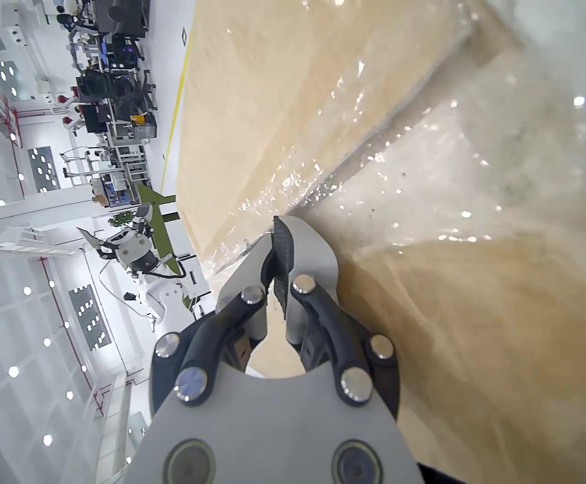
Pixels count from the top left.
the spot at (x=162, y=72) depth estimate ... 2.3 m
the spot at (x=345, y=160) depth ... 0.1 m
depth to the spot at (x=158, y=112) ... 2.8 m
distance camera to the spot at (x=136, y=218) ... 0.5 m
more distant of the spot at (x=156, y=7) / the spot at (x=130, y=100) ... the spot at (x=130, y=100)
